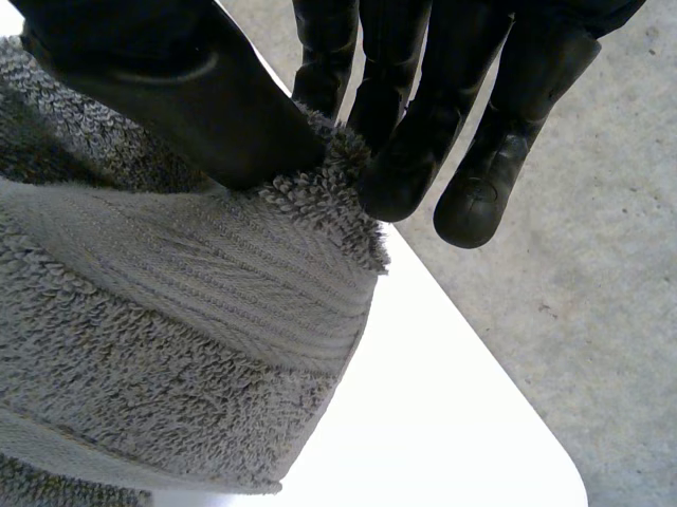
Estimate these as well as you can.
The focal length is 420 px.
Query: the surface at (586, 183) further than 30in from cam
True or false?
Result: False.
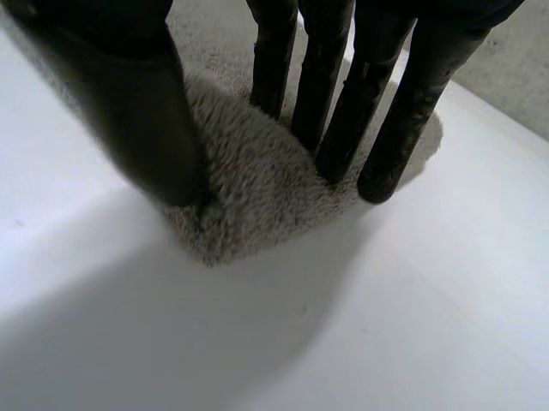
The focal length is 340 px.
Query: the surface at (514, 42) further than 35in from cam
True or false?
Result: False.
